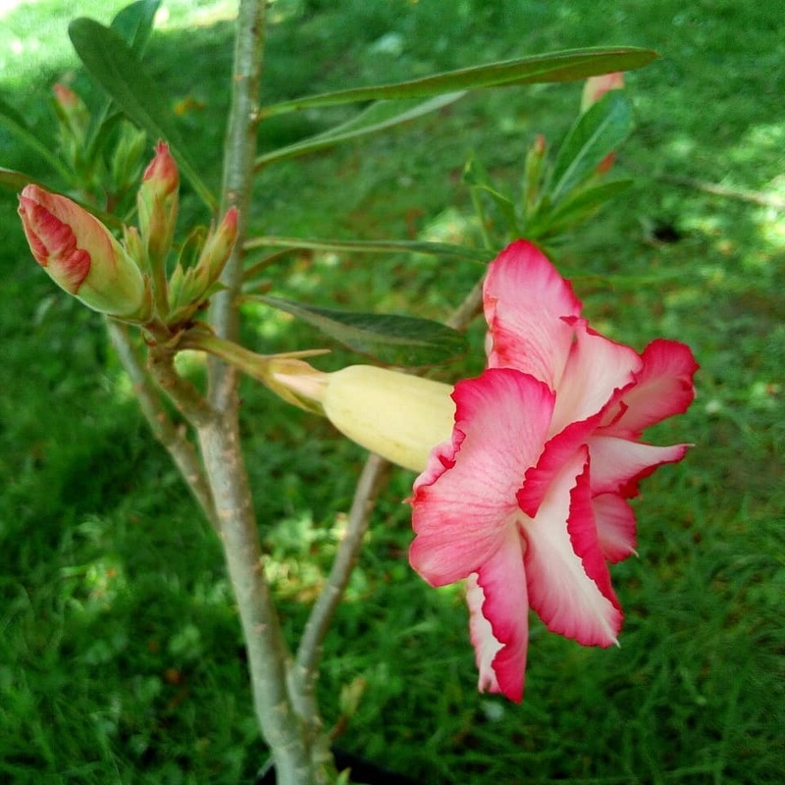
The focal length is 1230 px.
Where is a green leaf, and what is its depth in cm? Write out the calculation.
Position in the image: (484, 76)
Opposite edges: (260, 111), (654, 52)
Size in pixels = sqrt((654 - 260)^2 + (111 - 52)^2) = 398 px
Real size ≈ 7.1 cm
Distance from the camera = focal length * real size / size in pixels = 1230 * 7.1 / 398 = 21.9 cm
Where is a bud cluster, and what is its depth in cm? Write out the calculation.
Position in the image: (138, 250)
Opposite edges: (23, 191), (215, 289)
Size in pixels = sqrt((215 - 23)^2 + (289 - 191)^2) = 216 px
Real size ≈ 3.5 cm
Distance from the camera = focal length * real size / size in pixels = 1230 * 3.5 / 216 = 19.9 cm
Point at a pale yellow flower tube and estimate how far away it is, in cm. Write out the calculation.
Position in the image: (375, 407)
Opposite edges: (273, 372), (451, 433)
Size in pixels = sqrt((451 - 273)^2 + (433 - 372)^2) = 188 px
Real size ≈ 3.0 cm
Distance from the camera = focal length * real size / size in pixels = 1230 * 3.0 / 188 = 19.6 cm
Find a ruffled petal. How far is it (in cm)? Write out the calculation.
Position in the image: (478, 473)
Opposite edges: (431, 583), (521, 373)
Size in pixels = sqrt((521 - 431)^2 + (583 - 373)^2) = 228 px
Real size ≈ 3.2 cm
Distance from the camera = focal length * real size / size in pixels = 1230 * 3.2 / 228 = 17.3 cm
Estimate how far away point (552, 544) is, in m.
0.180
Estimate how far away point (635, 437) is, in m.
0.193
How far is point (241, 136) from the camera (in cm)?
24.5
